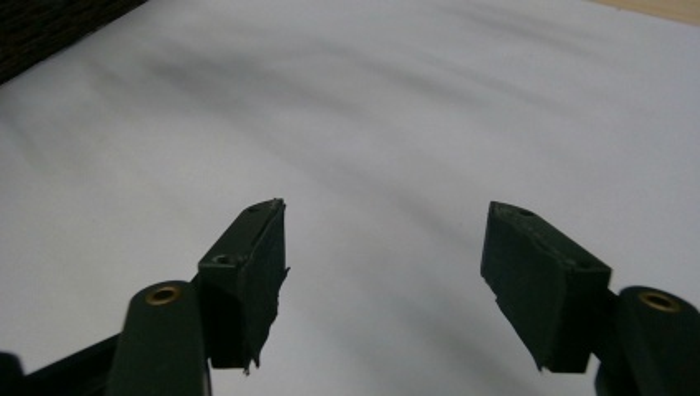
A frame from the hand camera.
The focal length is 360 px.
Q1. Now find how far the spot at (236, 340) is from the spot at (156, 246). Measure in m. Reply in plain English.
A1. Best guess: 0.167 metres.

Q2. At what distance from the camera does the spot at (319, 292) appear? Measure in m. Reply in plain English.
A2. 0.183 metres.

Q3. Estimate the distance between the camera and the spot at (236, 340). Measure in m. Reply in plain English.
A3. Somewhere near 0.069 metres.

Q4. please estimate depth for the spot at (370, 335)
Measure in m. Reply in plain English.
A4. 0.168 metres from the camera.

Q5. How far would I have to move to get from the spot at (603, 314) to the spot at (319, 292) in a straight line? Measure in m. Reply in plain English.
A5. It comes to 0.134 metres.

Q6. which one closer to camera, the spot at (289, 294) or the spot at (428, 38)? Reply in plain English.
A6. I'd say the spot at (289, 294).

